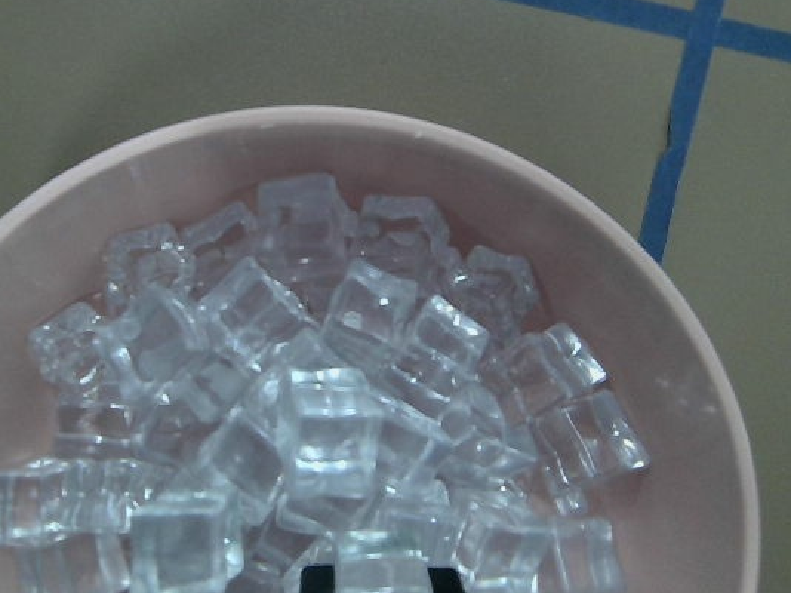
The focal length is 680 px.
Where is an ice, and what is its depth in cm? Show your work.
Pixel: (187, 532)
Edges: (132, 544), (239, 544)
Size in pixels = 239 - 132 = 107 px
Physical size: about 2.5 cm
Depth = focal length * physical size / size in pixels = 680 * 2.5 / 107 = 15.9 cm
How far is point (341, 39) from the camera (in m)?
0.24
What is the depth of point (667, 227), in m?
0.24
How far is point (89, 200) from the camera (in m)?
0.15
